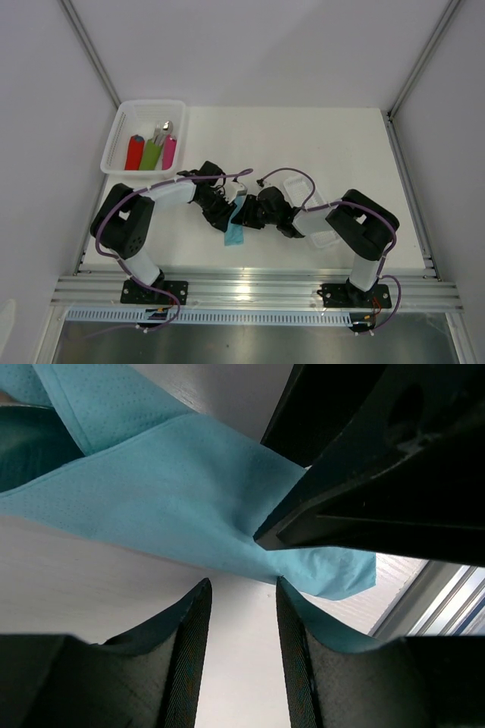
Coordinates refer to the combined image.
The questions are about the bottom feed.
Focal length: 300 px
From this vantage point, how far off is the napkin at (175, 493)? Roughly 4.5 inches
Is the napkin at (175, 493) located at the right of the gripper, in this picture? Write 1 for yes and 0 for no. 0
